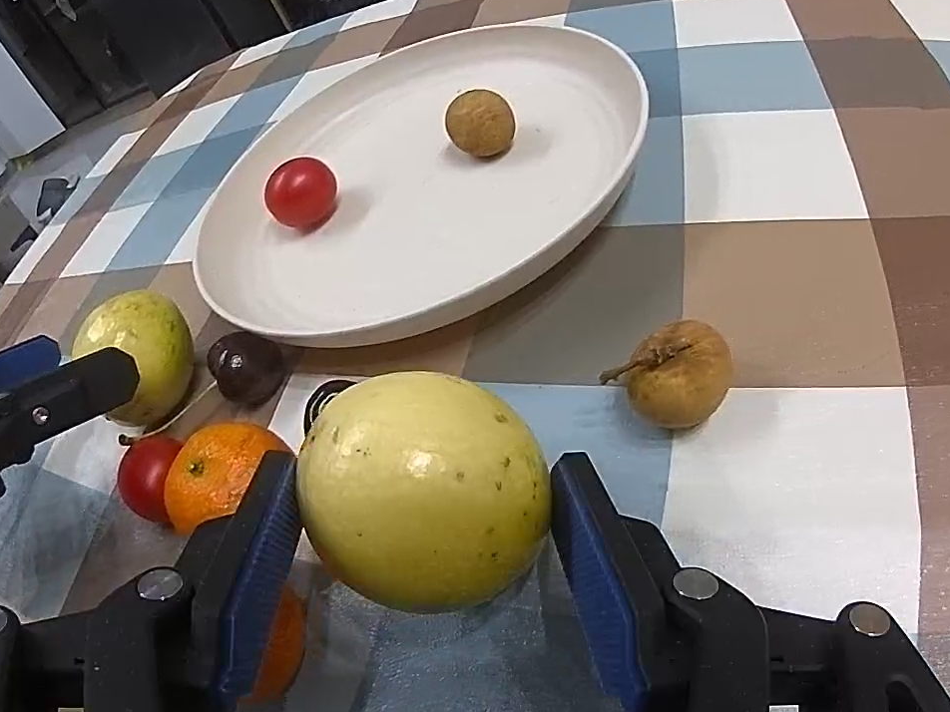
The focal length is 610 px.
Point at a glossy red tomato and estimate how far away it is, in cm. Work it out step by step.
Pixel: (299, 192)
Edges: (267, 178), (336, 207)
Size in pixels = sqrt((336 - 267)**2 + (207 - 178)**2) = 75 px
Actual size ~ 3.3 cm
Depth = focal length * actual size / size in pixels = 610 * 3.3 / 75 = 26.8 cm
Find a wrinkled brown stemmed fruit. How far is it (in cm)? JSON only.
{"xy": [682, 372], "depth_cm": 13.3}
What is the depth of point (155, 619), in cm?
6.9
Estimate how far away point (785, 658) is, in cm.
6.5
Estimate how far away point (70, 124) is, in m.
2.595
